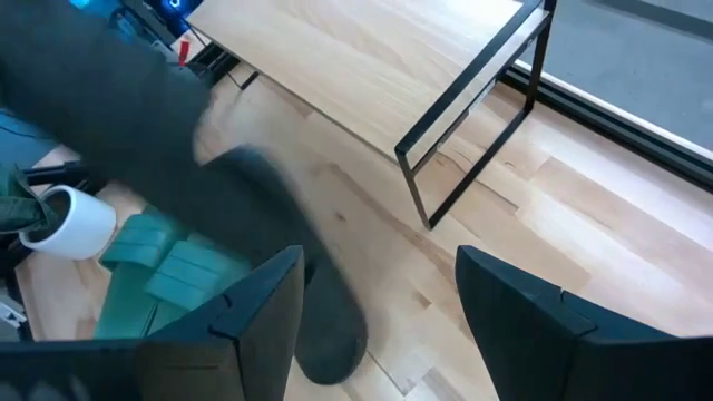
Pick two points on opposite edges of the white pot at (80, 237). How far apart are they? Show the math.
True size ≈ 9.6 cm
Opposite edges: (56, 254), (83, 193)
Size in pixels = √((83 - 56)² + (254 - 193)²) = 67 px
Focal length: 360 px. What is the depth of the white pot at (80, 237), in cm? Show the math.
Distance from the camera = focal length · true size / size in pixels = 360 · 9.6 / 67 = 51.6 cm
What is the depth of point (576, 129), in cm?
43.1
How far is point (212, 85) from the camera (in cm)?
64.8
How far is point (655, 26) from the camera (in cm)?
134.0
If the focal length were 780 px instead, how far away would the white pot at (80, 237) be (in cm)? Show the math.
Distance from the camera = focal length · true size / size in pixels = 780 · 9.6 / 67 = 111.8 cm
